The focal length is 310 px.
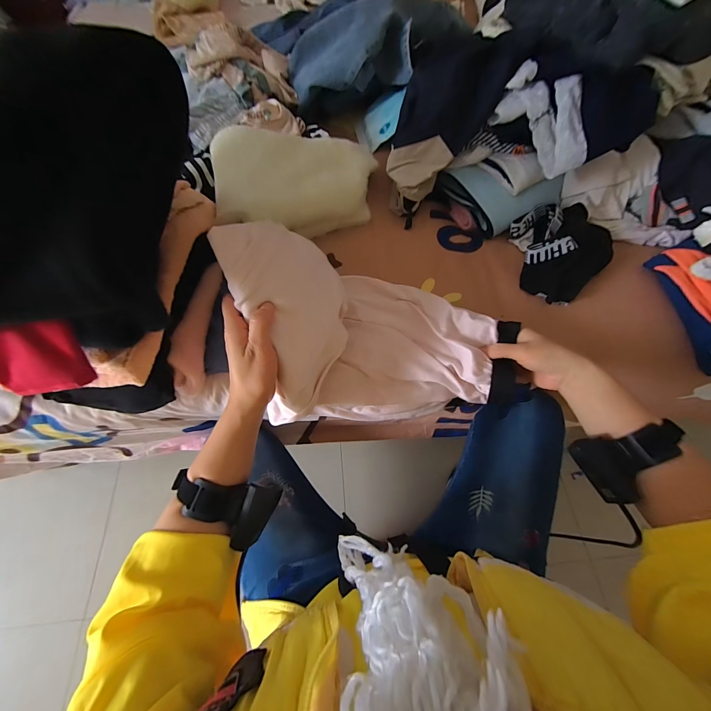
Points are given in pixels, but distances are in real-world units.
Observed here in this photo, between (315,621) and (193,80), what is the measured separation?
875 millimetres

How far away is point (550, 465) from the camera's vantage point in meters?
0.48

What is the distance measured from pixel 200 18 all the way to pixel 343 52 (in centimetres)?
64.3

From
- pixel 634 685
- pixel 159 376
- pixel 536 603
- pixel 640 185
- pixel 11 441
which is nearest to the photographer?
pixel 634 685

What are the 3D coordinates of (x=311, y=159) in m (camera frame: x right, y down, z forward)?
(-0.074, -0.327, 0.512)

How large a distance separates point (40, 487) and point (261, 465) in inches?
30.84

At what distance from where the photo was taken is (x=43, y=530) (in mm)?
886

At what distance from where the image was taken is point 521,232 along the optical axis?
530 millimetres

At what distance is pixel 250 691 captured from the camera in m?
0.19

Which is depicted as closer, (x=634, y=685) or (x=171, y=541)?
(x=634, y=685)

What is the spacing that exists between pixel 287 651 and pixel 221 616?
123 millimetres

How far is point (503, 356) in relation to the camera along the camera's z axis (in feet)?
1.34

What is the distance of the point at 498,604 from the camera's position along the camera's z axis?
21.2cm

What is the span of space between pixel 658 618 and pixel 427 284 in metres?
0.44

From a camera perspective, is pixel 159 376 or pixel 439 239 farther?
pixel 439 239

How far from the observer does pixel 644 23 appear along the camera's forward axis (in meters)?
0.41

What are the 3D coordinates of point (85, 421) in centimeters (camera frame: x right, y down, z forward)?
(-38.9, 9.5, 44.2)

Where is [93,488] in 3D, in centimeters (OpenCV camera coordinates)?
(-78.7, 40.0, 92.2)

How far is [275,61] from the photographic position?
2.057 ft

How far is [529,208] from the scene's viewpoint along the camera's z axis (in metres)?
0.54

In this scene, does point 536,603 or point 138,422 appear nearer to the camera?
point 536,603

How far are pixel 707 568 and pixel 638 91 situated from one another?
2.029 feet

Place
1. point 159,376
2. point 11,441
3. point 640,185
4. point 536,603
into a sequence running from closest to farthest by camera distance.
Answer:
point 536,603, point 159,376, point 11,441, point 640,185
